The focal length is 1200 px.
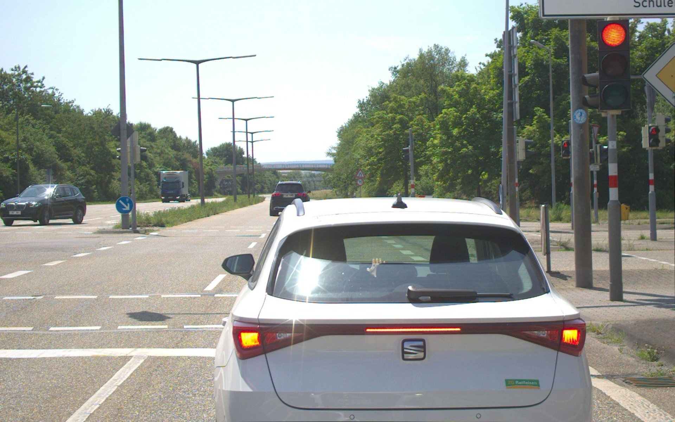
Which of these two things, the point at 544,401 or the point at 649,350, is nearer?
the point at 544,401

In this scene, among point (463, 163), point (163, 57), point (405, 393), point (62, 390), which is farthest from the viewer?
point (163, 57)

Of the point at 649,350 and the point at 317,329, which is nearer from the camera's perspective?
the point at 317,329

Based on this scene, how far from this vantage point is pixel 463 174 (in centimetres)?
6490

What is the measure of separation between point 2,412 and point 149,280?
11.0m

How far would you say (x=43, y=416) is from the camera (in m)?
7.98

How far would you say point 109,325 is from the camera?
13.1 meters

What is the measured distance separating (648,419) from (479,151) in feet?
184

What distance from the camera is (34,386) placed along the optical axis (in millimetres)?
9108

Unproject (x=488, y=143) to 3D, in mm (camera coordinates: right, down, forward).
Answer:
(8155, -3349, 64308)

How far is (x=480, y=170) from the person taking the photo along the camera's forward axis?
222ft

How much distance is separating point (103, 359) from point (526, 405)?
6.46 meters

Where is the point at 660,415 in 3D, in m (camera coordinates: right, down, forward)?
(2.11, 1.35, 7.82)

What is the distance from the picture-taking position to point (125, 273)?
20668 millimetres

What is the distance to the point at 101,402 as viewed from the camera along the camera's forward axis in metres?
8.47

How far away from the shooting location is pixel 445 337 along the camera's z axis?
185 inches

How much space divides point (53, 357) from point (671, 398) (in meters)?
5.38

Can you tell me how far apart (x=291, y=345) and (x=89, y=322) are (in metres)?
9.06

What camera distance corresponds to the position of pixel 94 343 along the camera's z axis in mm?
11559

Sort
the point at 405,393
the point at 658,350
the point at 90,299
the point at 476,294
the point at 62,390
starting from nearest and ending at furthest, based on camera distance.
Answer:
the point at 405,393 < the point at 476,294 < the point at 62,390 < the point at 658,350 < the point at 90,299

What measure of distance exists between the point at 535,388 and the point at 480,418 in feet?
0.82

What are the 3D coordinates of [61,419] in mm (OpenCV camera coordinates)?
(-1779, 1372, 7823)

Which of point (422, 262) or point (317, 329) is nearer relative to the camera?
point (317, 329)
